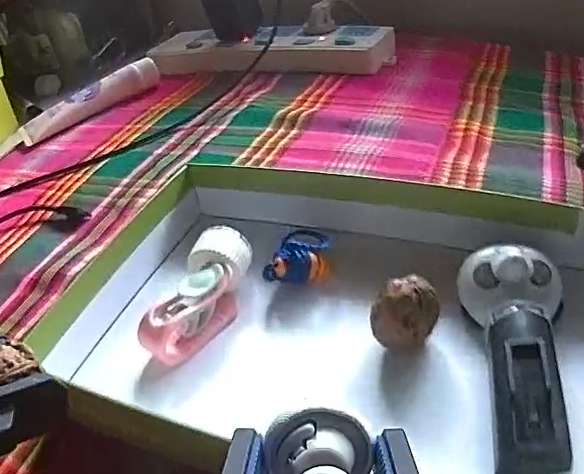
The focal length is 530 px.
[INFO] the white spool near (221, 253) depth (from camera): 23.5 centimetres
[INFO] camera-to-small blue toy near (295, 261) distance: 23.8 centimetres
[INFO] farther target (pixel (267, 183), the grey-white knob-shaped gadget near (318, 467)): pixel (267, 183)
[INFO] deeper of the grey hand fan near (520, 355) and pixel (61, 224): pixel (61, 224)
